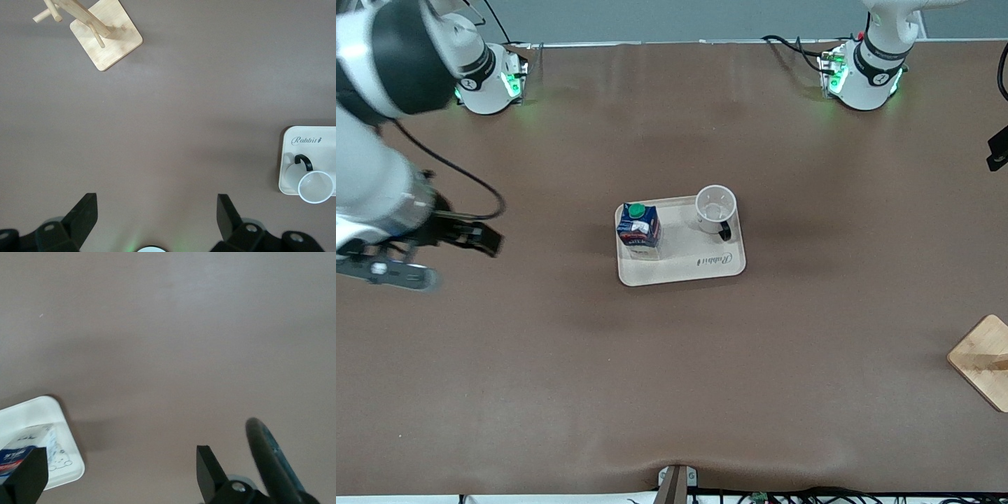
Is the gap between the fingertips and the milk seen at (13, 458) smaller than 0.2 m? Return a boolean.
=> false
